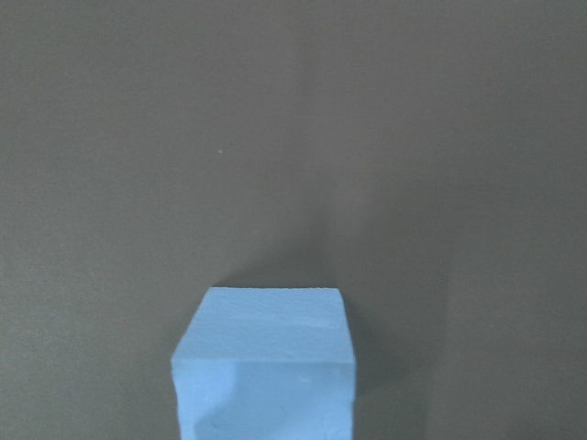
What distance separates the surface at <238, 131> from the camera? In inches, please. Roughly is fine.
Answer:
The surface at <238, 131> sits about 7 inches away.
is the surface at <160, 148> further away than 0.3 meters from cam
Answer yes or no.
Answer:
No
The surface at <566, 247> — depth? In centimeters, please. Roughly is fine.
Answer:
Roughly 19 centimeters.
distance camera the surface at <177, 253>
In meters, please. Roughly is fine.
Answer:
Its depth is about 0.19 meters.
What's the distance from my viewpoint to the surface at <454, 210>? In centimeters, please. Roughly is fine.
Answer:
About 19 centimeters.
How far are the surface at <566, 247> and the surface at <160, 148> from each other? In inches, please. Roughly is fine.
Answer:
Just about 7 inches.
